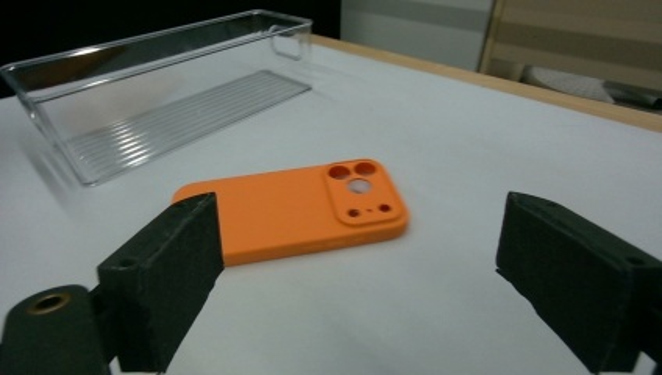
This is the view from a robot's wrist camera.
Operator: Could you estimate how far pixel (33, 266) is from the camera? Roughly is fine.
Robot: 0.20 m
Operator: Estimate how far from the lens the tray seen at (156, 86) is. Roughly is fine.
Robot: 0.28 m
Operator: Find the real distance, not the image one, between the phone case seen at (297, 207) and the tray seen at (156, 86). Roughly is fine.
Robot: 0.16 m
